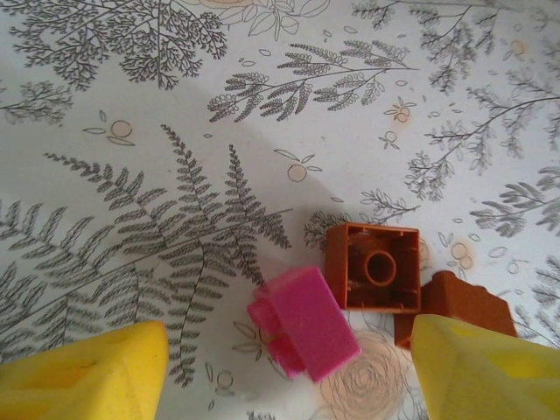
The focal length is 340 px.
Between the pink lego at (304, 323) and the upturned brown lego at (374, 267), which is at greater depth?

The upturned brown lego.

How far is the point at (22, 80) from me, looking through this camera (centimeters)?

12.8 centimeters.

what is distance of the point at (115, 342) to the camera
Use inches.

3.1 inches.

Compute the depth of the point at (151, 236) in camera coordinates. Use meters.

0.130 meters.

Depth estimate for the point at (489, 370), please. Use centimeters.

6.2 centimeters.

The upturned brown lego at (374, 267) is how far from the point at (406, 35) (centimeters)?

12.6 centimeters.

